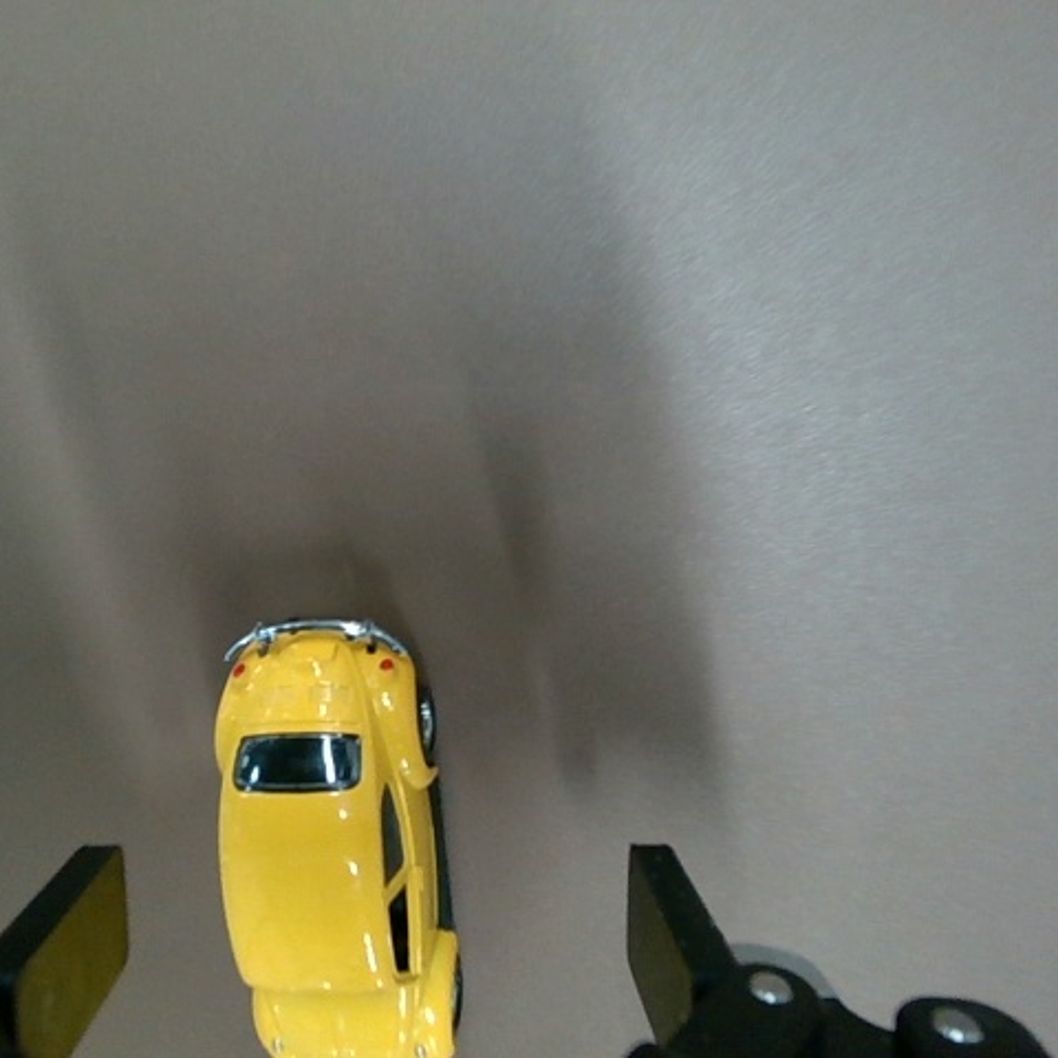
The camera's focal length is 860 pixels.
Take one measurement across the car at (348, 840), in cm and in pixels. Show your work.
True size ≈ 4.9 cm
Endpoints: (218, 854), (442, 831)
Size in pixels = sqrt((442 - 218)^2 + (854 - 831)^2) = 225 px
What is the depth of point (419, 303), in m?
0.175
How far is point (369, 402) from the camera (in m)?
0.181
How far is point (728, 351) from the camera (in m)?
0.167
